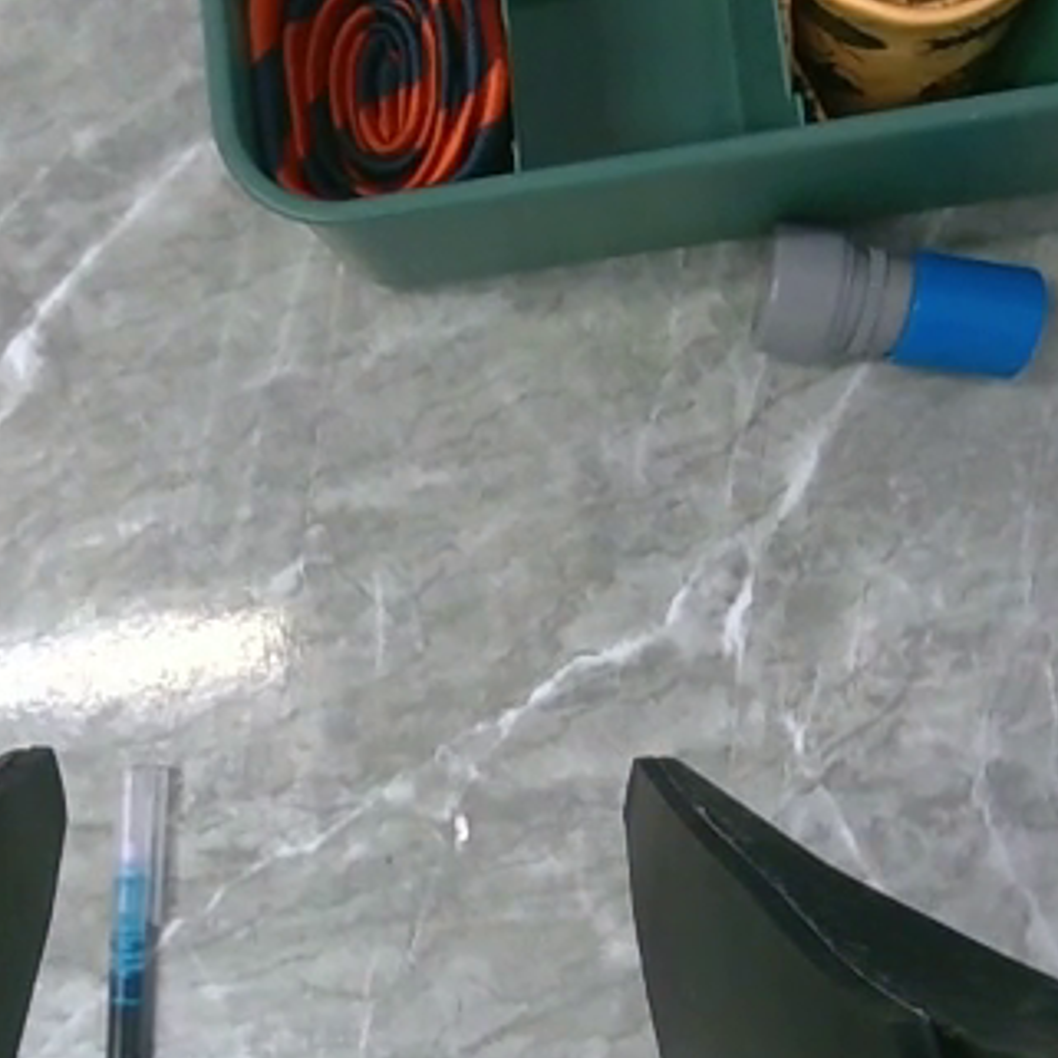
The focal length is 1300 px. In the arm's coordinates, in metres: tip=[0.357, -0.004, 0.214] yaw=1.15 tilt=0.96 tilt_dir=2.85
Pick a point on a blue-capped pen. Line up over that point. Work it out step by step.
Blue-capped pen: at (146, 792)
Going straight down, the gripper lands at: (514, 742)
Gap right in the image ~ -0.101 m
Gap up in the image ~ -0.014 m
Image right, in the arm's axes = (cos(yaw), sin(yaw)) = (cos(1.15), sin(1.15)) = (0.408, 0.913)
Image up, in the arm's axes = (-sin(yaw), cos(yaw)) = (-0.913, 0.408)
Move = gap right * image right + gap up * image up = -0.101 * (0.408, 0.913) + (-0.014) * (-0.913, 0.408) = (-0.028, -0.098) m
New position = tip + move = (0.357, -0.004) + (-0.028, -0.098) = (0.329, -0.102) m
Distance to move = sqrt((-0.028)**2 + (-0.098)**2) = 0.102 m
Lined up before moving (within 0.02 m)? 0.102 >= 0.02, so no
